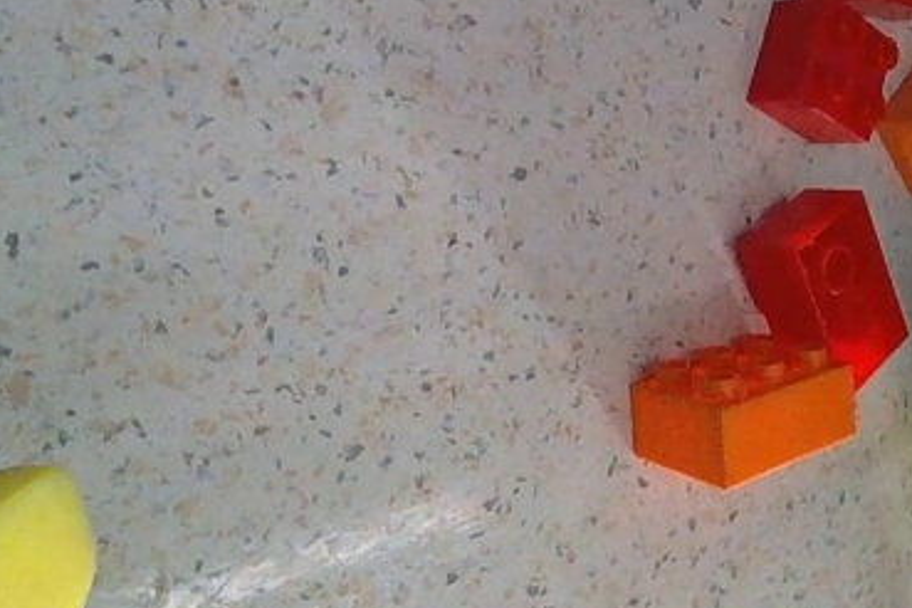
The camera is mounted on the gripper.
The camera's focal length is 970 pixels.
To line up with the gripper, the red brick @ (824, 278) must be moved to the left in this image.
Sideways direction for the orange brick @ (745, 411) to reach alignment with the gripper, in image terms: left.
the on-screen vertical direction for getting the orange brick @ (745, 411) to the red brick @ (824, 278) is up
